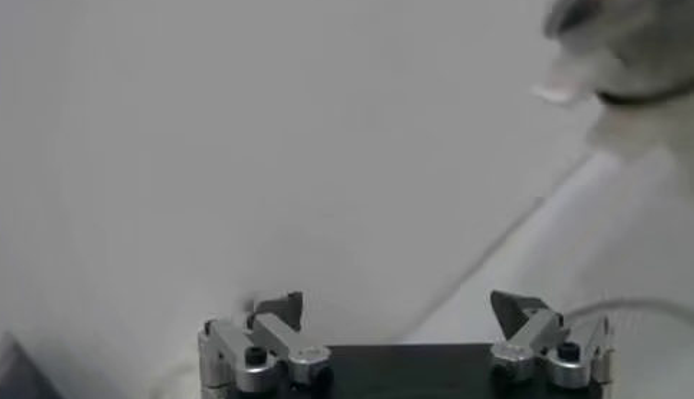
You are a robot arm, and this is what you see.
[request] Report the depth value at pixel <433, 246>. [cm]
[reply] about 70.3 centimeters
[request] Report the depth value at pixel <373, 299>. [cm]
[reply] about 72.8 centimeters
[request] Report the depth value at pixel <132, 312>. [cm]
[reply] about 75.6 centimeters
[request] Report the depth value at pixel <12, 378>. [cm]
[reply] about 72.2 centimeters
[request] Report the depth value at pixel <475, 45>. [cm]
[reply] about 62.9 centimeters
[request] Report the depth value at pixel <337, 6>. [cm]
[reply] about 62.7 centimeters
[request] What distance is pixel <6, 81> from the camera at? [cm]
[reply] about 67.1 centimeters
